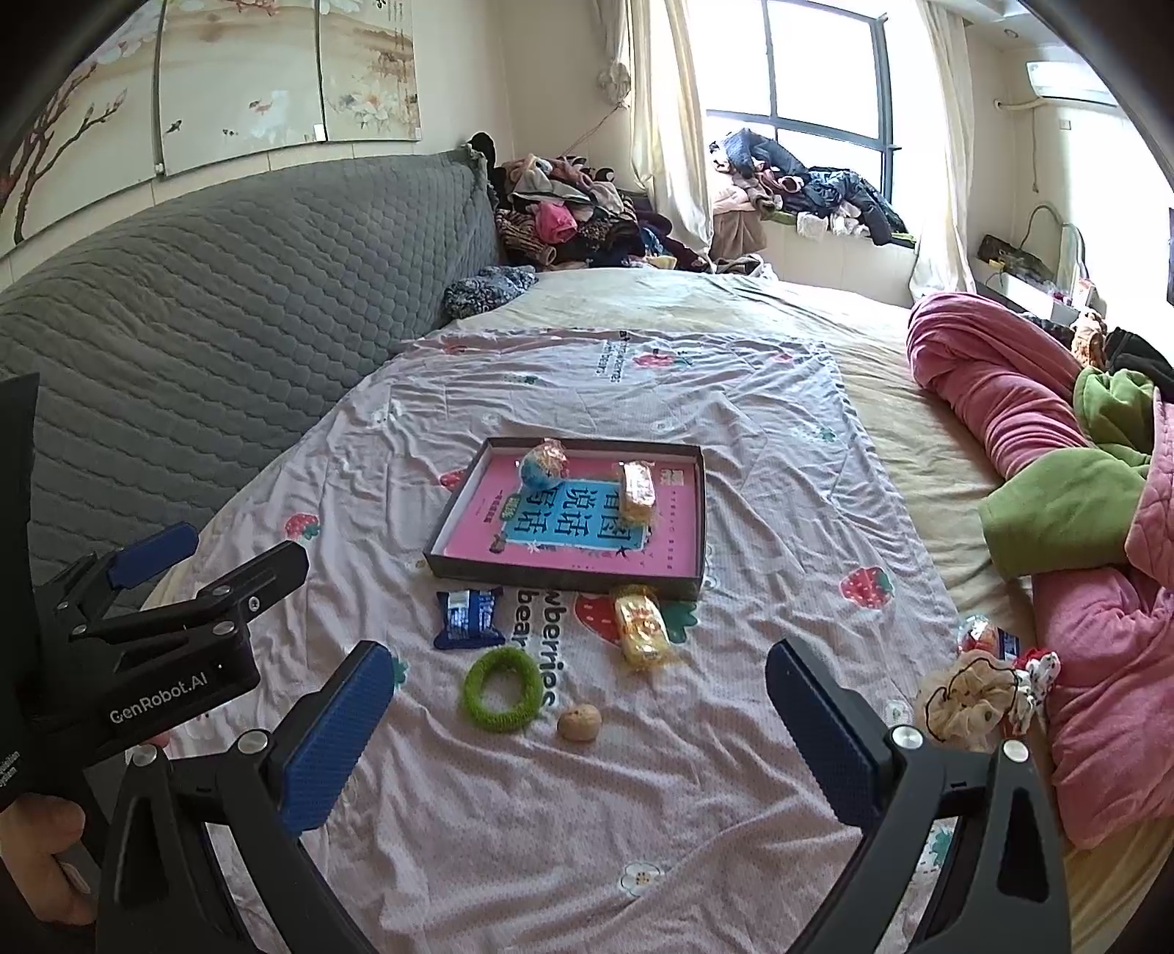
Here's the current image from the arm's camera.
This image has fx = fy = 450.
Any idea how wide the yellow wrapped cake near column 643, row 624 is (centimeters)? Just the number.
4.3

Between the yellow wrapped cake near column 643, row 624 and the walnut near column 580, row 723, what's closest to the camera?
walnut

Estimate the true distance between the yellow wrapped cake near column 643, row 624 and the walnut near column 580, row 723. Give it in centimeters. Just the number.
11.2

